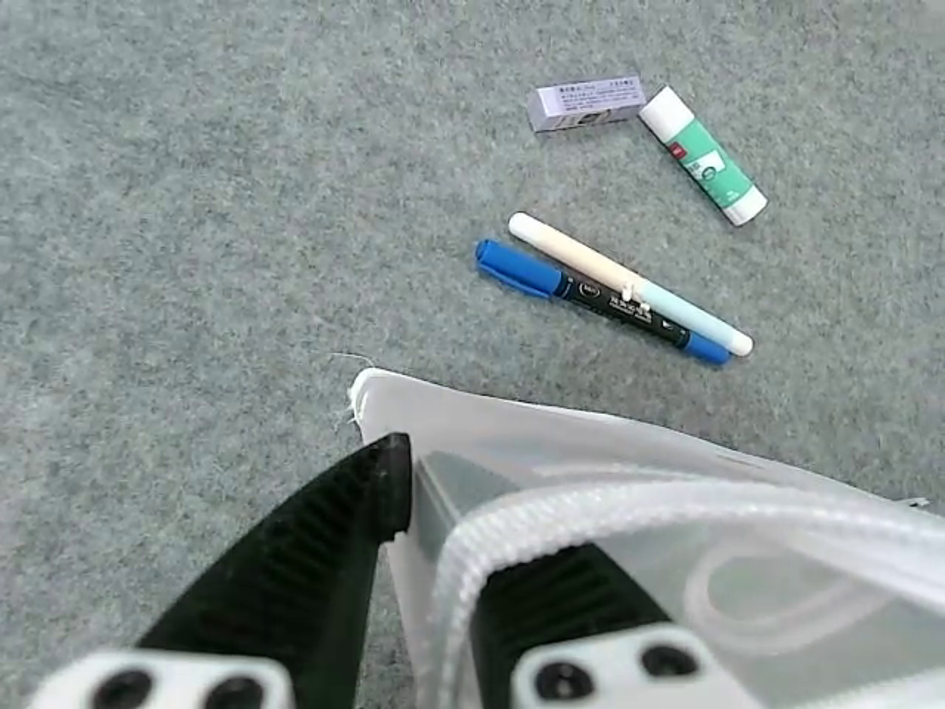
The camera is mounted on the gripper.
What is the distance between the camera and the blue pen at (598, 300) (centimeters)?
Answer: approximately 30 cm
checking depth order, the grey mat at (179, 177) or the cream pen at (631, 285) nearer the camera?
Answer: the grey mat
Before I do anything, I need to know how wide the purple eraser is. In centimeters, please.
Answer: approximately 2 cm
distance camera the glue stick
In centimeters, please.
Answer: approximately 31 cm
